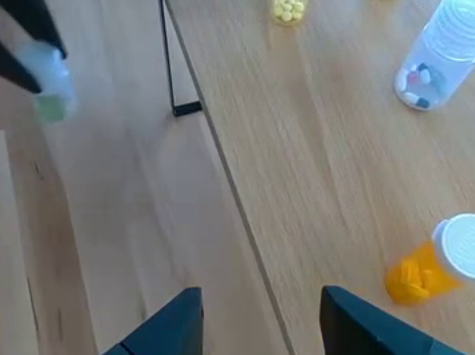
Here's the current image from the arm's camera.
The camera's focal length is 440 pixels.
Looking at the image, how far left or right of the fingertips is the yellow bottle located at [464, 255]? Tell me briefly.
7.8 cm to the right to line up with the yellow bottle located at [464, 255].
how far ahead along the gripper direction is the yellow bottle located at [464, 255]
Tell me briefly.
5.2 cm or so.
